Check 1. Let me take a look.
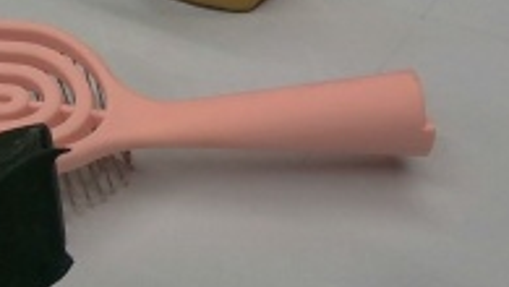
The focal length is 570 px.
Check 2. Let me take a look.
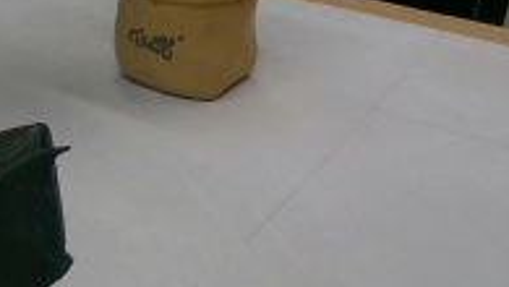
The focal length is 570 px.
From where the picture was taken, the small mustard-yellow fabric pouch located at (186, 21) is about 30.4 cm away.
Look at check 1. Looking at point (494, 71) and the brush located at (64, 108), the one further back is point (494, 71).
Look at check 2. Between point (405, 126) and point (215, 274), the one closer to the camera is point (215, 274).
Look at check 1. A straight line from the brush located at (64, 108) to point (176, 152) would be 4.4 cm long.
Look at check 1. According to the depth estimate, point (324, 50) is 27.0 cm from the camera.
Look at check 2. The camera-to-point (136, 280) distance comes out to 21.1 cm.
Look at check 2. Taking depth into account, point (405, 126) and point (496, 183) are 6.2 cm apart.
